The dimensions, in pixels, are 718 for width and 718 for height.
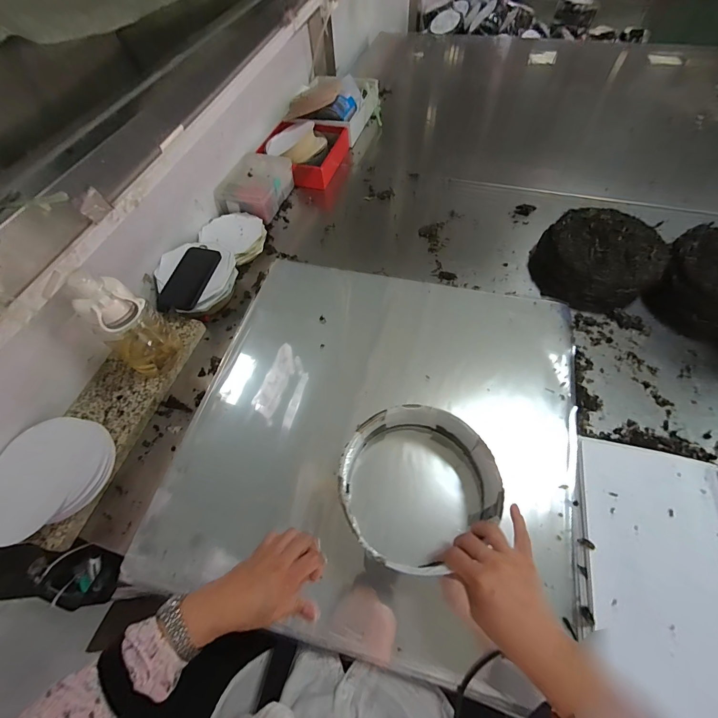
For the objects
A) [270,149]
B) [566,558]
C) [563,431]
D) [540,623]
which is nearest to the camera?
[540,623]

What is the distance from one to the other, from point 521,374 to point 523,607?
36.5 centimetres

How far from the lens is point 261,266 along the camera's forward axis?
0.769 metres

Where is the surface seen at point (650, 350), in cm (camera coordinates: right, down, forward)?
(53.9, -1.6, 62.9)

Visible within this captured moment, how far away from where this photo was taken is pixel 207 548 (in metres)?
0.549

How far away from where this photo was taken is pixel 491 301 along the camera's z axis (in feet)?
2.219

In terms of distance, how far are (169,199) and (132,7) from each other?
332 mm

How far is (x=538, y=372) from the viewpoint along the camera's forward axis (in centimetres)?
60.1

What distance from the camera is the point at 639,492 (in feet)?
1.589

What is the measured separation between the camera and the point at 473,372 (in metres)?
0.599

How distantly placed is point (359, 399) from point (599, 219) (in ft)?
1.996

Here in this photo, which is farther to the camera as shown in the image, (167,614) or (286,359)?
(286,359)

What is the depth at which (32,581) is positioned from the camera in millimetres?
534

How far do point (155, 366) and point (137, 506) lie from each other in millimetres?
224

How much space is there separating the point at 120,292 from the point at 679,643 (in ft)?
2.782

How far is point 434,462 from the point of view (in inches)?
20.92

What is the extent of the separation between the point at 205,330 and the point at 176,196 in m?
0.283

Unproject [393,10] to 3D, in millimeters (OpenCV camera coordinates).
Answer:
(183, -1850, 1805)

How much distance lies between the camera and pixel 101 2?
2.004 feet

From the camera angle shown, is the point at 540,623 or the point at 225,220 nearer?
the point at 540,623

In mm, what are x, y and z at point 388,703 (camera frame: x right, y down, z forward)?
(35, 409, 404)

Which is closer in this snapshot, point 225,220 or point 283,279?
point 283,279

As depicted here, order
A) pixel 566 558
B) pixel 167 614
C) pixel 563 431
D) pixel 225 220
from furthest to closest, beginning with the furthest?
pixel 225 220 → pixel 563 431 → pixel 566 558 → pixel 167 614
